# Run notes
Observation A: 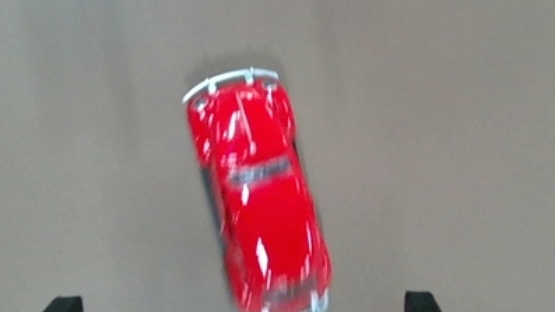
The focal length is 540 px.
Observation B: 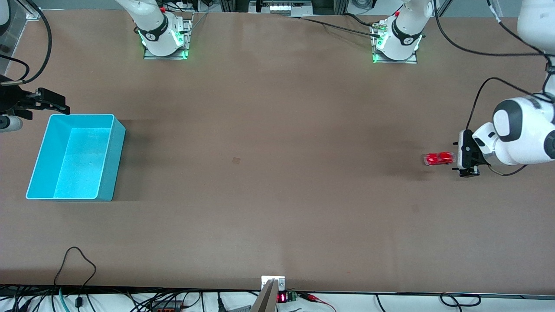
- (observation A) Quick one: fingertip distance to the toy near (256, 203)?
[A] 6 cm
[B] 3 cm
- [A] 6 cm
